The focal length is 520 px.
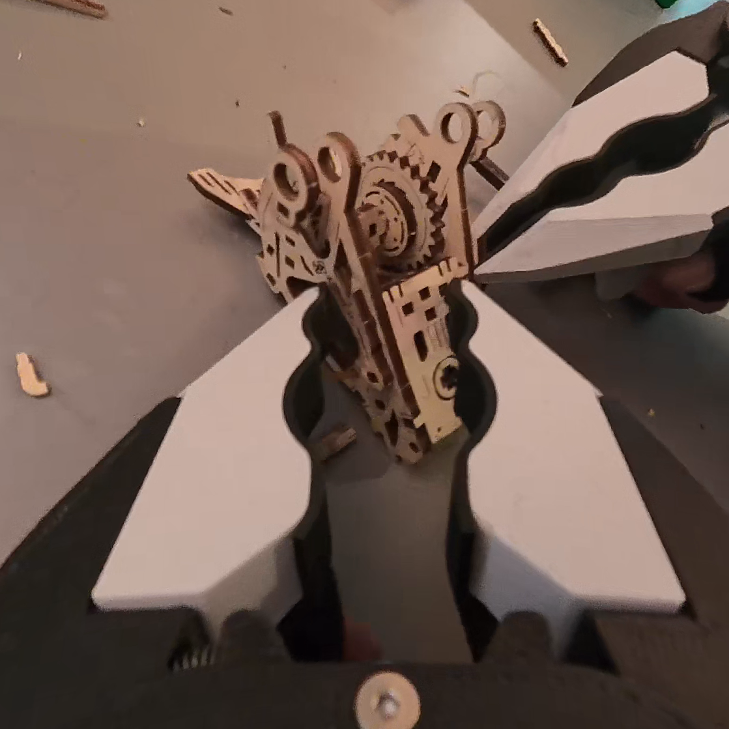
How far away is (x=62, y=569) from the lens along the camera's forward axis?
6.9cm

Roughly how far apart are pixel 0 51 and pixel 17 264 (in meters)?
0.073

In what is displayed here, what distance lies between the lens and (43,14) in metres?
0.171

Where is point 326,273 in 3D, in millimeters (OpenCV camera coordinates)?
(-9, -25, 139)

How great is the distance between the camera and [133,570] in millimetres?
68

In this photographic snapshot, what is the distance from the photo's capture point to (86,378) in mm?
140

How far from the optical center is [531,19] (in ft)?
0.984

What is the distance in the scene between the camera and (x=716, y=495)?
0.729ft

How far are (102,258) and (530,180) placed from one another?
0.416 feet

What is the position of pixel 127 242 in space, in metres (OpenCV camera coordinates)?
(-0.069, -0.037, 0.157)

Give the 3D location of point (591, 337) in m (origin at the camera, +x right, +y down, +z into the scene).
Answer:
(0.101, -0.013, 0.225)

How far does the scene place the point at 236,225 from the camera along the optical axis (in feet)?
0.568

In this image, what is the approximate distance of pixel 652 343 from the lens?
9.48 inches

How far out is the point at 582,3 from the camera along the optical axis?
33.6cm
